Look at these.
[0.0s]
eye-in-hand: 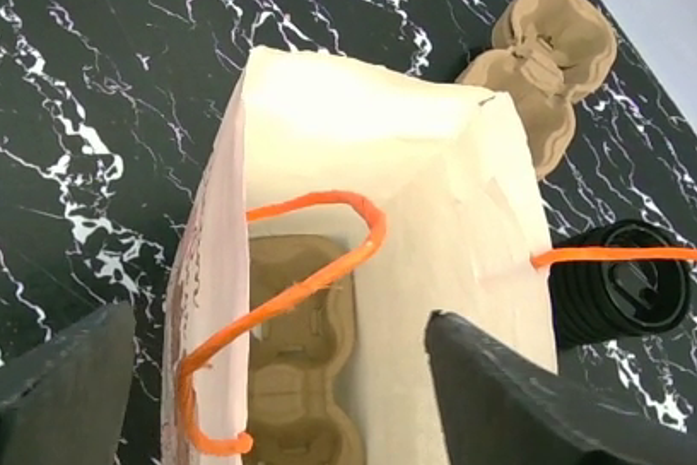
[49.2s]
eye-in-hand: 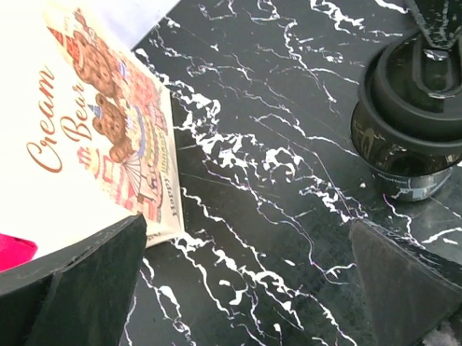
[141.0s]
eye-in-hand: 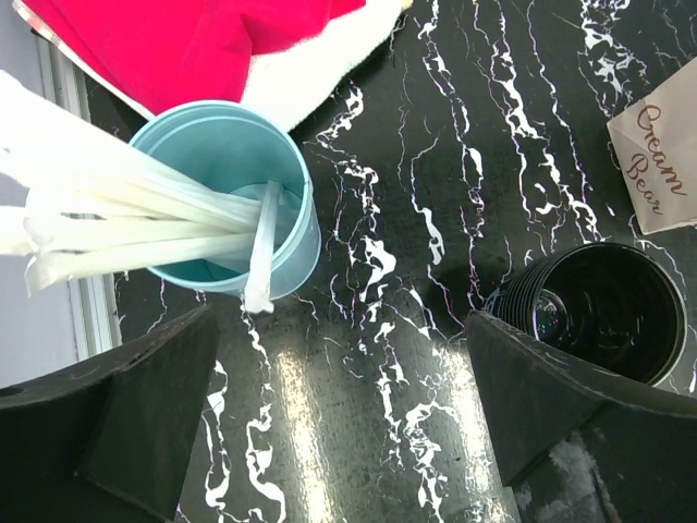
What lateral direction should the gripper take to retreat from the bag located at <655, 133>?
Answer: Left.
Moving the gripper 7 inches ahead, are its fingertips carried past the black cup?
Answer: Yes.
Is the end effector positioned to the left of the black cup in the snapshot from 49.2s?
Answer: Yes.
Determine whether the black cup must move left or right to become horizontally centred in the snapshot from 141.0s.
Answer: Left.
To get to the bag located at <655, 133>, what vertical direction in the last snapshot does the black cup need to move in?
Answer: Up.
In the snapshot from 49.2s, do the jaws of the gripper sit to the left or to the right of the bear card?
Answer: Right.
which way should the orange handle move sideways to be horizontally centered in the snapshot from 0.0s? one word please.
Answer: Left.
